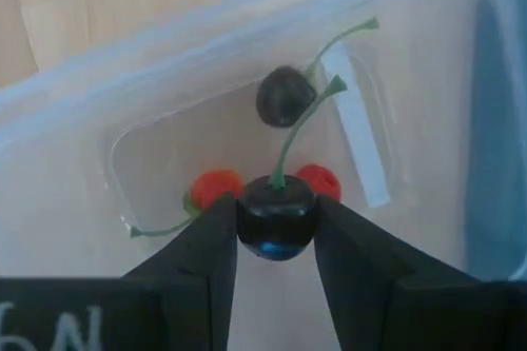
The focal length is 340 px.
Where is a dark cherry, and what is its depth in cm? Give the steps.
Location: (275, 216)
Endpoints: (277, 175), (277, 260)
Apparent span = 260 - 175 = 85 px
Actual span ~ 2.6 cm
Depth = focal length * actual span / apparent span = 340 * 2.6 / 85 = 10.4 cm
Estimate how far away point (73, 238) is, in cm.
16.2
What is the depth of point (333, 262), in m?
0.084
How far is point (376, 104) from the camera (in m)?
0.155
